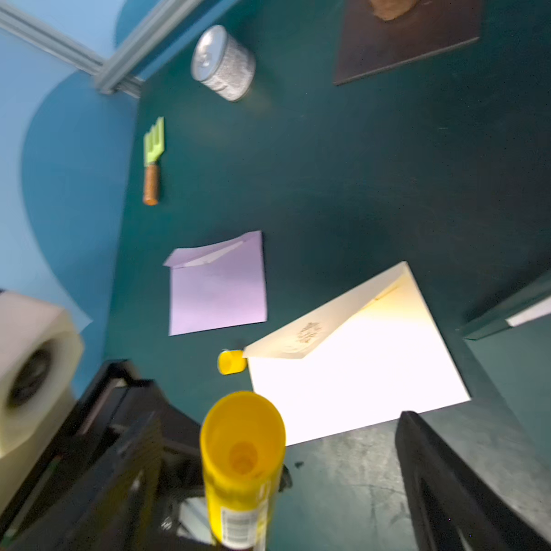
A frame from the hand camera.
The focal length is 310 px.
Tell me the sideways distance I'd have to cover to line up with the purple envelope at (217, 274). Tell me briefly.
Just about 8.6 cm left.
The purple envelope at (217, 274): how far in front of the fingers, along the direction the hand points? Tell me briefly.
About 33.3 cm, forward only.
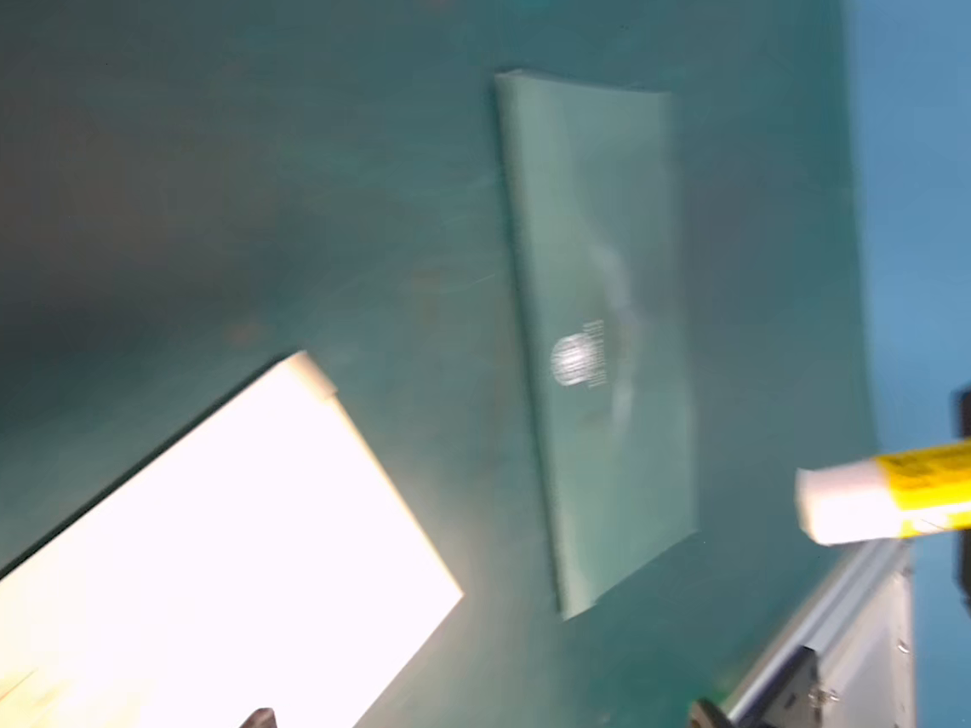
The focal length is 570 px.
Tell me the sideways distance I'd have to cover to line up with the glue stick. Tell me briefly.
Just about 14.1 cm right.
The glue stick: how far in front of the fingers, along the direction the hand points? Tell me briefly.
About 8.3 cm, forward only.
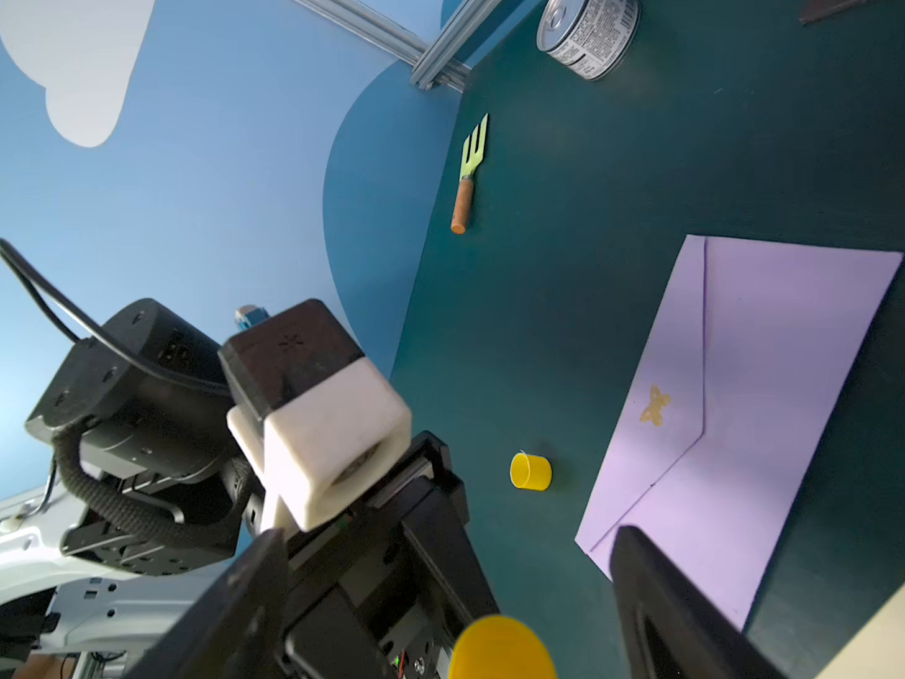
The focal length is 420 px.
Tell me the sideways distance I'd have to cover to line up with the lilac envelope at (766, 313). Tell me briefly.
Just about 17.8 cm right.
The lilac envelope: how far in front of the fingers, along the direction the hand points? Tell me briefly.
About 15.0 cm, forward only.
